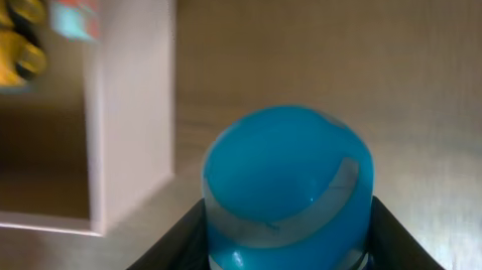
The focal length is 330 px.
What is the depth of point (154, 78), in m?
0.26
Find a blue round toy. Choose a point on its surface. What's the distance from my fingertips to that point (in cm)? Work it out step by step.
Where the fingertips would meet: at (276, 215), depth ≈ 9.5 cm
Blue round toy: at (287, 175), depth ≈ 7.7 cm
Forward = object depth - fingertip depth = 7.7 - 9.5 = -1.8 cm
Right of the fingertips ≈ 0.3 cm
Down from the fingertips ≈ -1.6 cm
Straight-line distance = √(forward² + right² + down²) = √((-1.8)² + 0.3² + (-1.6)²) = 2.4 cm
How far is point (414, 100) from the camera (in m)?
0.26
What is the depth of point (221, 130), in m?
0.28
